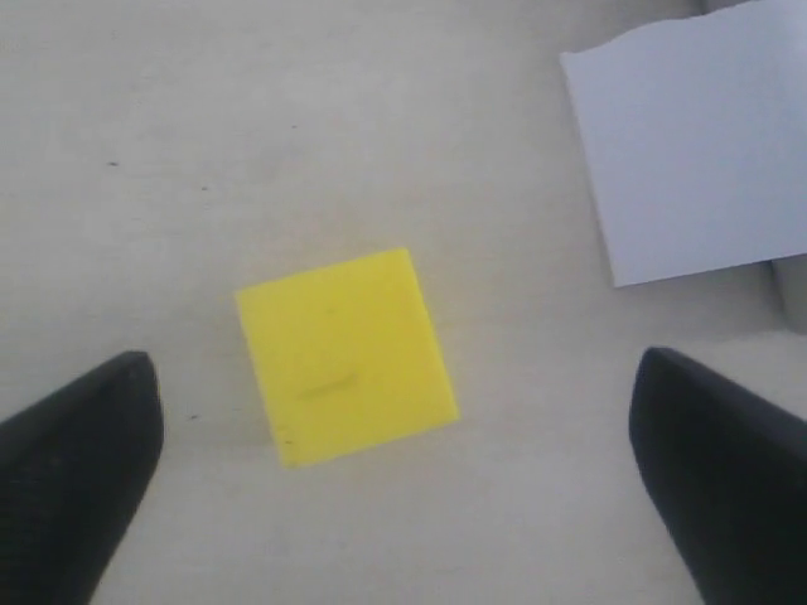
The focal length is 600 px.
- How should I move — left/right, up/down — so the gripper aims at the paper at [690, 106]?
- 0.124 metres to the right, then 0.047 metres up
- Tell me how far into the scene the paper at [690, 106] sits, measured from the camera.
- about 0.251 metres
